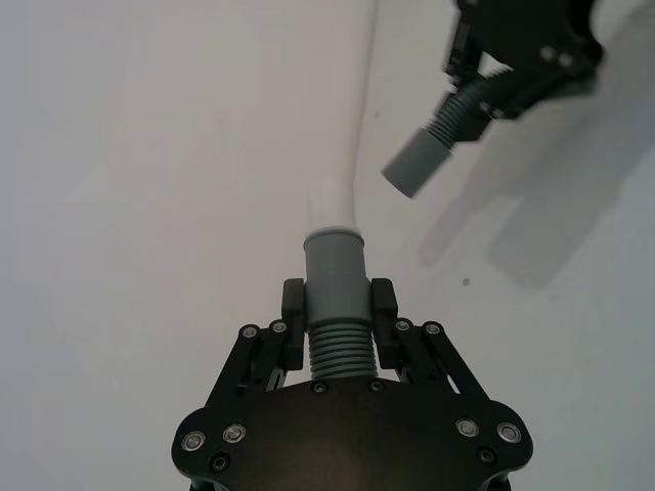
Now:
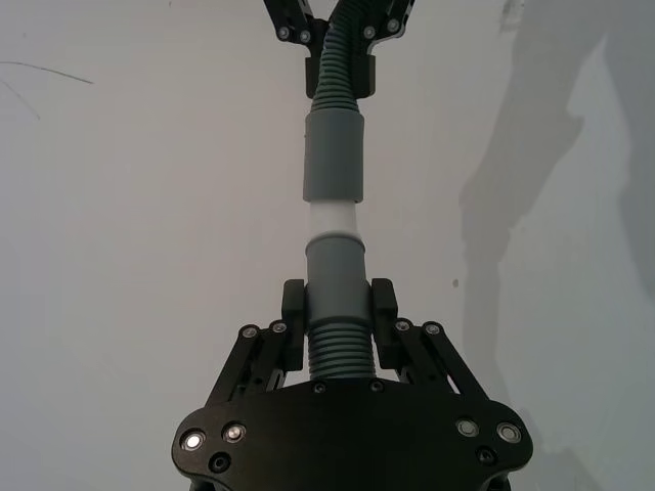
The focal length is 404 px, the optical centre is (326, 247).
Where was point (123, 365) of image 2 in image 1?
[105, 234]
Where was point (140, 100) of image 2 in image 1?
out of view
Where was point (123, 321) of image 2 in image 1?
[120, 190]
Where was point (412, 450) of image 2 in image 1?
on the gripper
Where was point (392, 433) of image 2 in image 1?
on the gripper
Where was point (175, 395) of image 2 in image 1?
[149, 283]
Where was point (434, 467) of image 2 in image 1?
on the gripper
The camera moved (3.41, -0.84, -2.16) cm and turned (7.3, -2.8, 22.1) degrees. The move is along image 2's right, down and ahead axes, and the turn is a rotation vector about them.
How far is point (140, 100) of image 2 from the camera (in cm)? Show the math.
In image 1: out of view, so can't triangulate
Depth ≈ 43.5 cm
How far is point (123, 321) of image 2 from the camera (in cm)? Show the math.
In image 1: (120, 190)
Lens distortion: small
Corrected for the turn = (120, 190) rotated by (-7.3, 2.8, -22.1) degrees = (147, 317)
Shift in x = 147 - 123 = 24 px
Pixels from centre = 147 - 326 = -179 px
Depth = (focal length · move right - pixels from centre · move ahead) / shift = (404 · 3.41 - (-179) · (-2.16)) / 24 = (1377.64 - 386.64) / 24 = 991 / 24 = 41.3 cm
